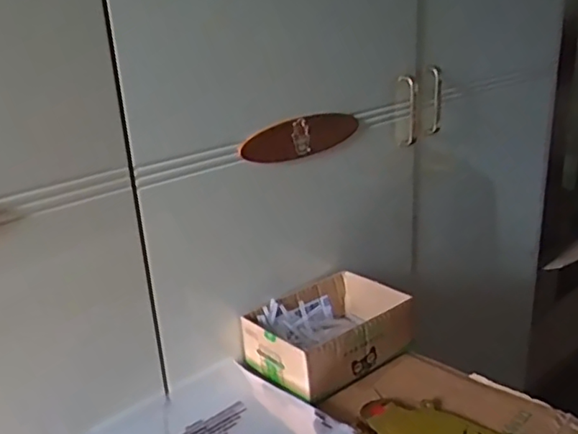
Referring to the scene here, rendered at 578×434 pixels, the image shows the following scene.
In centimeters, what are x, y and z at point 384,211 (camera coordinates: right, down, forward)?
(15.3, -0.9, 92.0)

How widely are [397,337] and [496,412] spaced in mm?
141

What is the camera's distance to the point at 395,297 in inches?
29.79

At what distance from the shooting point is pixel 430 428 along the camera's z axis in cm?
60.6

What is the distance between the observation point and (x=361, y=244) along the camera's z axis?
0.931 m

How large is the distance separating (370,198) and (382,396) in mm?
349

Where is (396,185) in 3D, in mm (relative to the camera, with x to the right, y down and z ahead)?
(170, -51, 903)

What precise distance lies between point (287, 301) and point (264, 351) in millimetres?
97

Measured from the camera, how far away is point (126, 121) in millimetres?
555

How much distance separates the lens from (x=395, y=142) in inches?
34.02

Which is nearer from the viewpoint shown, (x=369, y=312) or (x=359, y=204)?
(x=369, y=312)

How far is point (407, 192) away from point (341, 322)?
0.839ft

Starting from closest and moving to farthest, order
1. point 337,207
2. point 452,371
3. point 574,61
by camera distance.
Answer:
point 452,371 < point 337,207 < point 574,61

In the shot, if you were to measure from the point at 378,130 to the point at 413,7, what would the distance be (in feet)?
0.580

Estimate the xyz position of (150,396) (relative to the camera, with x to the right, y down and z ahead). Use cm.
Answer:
(-15.8, 20.5, 65.4)

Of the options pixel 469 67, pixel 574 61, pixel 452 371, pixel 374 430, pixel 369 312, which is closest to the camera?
pixel 374 430

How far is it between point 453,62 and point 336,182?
0.733 m

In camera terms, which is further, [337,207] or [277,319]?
[337,207]

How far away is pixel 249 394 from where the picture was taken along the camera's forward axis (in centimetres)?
72.8

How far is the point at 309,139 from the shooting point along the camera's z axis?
0.722 m

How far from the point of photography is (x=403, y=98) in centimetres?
83.6

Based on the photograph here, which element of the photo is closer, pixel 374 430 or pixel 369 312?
pixel 374 430

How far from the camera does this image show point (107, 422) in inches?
24.75
